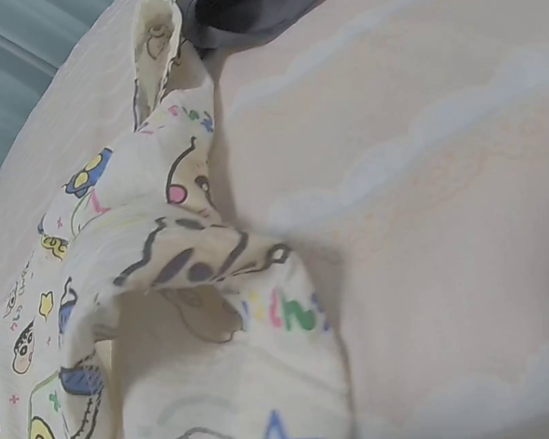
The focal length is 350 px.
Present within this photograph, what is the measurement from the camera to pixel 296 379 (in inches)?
3.34

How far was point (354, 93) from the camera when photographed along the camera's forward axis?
5.32 inches

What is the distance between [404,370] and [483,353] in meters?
0.020

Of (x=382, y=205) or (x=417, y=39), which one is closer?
(x=382, y=205)

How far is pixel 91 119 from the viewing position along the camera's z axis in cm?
38.3

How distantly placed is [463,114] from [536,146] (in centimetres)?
2.5

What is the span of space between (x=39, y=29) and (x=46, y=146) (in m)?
0.956

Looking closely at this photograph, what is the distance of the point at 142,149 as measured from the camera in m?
0.150

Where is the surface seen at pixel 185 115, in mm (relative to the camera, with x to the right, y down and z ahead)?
(-40, -49, 164)

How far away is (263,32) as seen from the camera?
7.57 inches

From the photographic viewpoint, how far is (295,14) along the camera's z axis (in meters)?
0.185

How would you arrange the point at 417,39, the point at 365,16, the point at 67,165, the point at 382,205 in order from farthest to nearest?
the point at 67,165 → the point at 365,16 → the point at 417,39 → the point at 382,205

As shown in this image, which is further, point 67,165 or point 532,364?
point 67,165

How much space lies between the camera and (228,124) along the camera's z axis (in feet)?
0.573

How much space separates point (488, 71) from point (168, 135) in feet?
0.405

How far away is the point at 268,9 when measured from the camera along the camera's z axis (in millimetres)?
191

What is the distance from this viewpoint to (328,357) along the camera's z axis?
8.7cm

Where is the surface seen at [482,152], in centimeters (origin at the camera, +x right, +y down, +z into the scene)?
(5.8, -2.1, 9.4)

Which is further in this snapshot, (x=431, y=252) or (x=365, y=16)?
(x=365, y=16)

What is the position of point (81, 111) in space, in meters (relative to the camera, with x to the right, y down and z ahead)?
(-0.257, -0.157, 0.449)

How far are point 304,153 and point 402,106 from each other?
3.8 centimetres

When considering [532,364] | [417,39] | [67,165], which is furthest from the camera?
[67,165]

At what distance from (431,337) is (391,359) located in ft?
0.038
